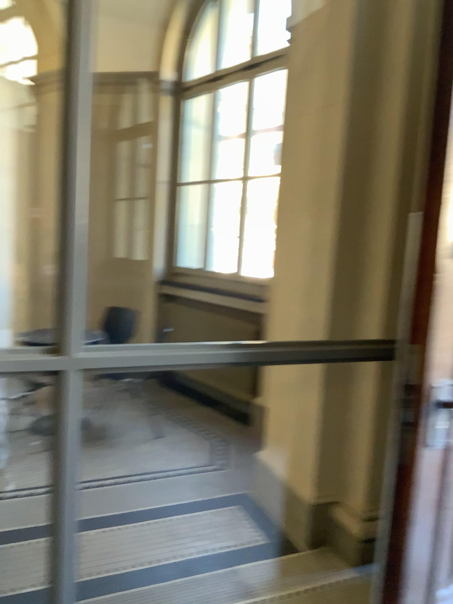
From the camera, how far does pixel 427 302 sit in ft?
5.00

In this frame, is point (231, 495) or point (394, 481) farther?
point (231, 495)

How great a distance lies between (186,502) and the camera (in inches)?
115

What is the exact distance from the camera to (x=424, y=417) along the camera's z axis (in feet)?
5.10

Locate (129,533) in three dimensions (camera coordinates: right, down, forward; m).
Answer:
(-0.50, 1.19, 2.60)

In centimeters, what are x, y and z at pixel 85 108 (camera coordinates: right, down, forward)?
(-38, -51, 136)

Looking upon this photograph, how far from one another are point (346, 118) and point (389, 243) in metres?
0.62

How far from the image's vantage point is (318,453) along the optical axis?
2.62 meters

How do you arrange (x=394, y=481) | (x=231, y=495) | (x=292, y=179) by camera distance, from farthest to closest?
(x=231, y=495)
(x=292, y=179)
(x=394, y=481)

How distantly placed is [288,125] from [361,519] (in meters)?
2.11

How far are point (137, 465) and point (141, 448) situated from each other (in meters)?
0.25

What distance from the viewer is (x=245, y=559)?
8.07 feet

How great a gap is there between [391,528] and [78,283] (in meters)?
1.23

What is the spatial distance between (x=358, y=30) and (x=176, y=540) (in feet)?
8.58

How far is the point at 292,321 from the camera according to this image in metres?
2.77

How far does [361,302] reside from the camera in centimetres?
249

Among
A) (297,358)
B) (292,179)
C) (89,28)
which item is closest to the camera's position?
(89,28)

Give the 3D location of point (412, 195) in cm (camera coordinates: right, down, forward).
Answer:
(87, -49, 238)

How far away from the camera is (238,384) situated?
4.82 metres

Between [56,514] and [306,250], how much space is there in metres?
1.76

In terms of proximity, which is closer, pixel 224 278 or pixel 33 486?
pixel 33 486

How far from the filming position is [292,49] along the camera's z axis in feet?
9.11

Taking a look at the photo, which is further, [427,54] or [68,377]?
[427,54]
